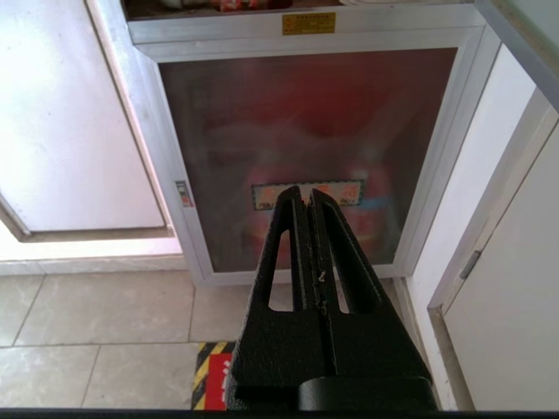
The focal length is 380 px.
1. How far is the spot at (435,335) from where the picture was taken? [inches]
41 in from the camera.
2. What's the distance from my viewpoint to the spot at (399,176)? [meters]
Close to 0.90 m.
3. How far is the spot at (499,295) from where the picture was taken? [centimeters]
The camera is 78 cm from the spot at (499,295).
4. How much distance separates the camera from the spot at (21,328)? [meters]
I'd say 1.28 m.
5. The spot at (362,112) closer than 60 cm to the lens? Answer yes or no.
no
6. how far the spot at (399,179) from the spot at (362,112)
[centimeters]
Best guess: 22 cm.
